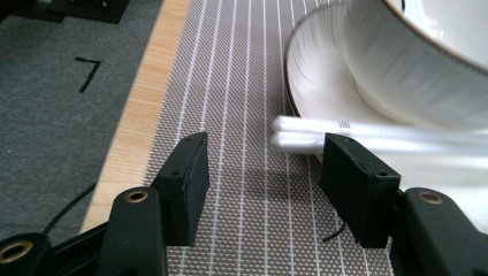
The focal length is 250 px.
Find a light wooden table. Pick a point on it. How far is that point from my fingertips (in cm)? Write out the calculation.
Where the fingertips would meet: pixel (264, 154), depth ≈ 11.4 cm
Light wooden table: pixel (138, 109), depth ≈ 14.8 cm
Ahead = object depth − fingertip depth = 14.8 − 11.4 = 3.4 cm
Right of the fingertips ≈ -7.2 cm
Down from the fingertips ≈ -2.4 cm
Distance = √(ahead² + right² + down²) = √(3.4² + (-7.2)² + (-2.4)²) = 8.3 cm
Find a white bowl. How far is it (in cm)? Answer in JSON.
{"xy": [416, 59], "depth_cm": 10.2}
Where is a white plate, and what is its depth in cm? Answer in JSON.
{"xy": [313, 75], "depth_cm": 16.9}
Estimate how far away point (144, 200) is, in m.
0.064
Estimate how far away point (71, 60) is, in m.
0.975
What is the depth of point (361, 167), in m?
0.072
